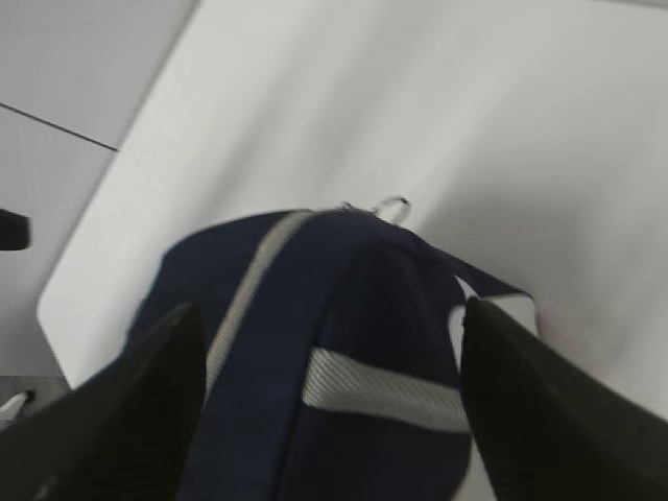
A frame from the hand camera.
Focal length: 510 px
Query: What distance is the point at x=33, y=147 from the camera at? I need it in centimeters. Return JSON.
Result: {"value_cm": 73.5}
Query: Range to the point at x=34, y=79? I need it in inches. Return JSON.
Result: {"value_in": 27.5}
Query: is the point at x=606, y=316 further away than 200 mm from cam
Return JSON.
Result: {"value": true}
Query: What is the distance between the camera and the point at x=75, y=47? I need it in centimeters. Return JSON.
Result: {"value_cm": 69.7}
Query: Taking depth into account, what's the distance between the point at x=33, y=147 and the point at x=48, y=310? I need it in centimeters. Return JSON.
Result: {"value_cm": 23.7}
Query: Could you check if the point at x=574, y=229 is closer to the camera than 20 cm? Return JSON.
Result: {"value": false}
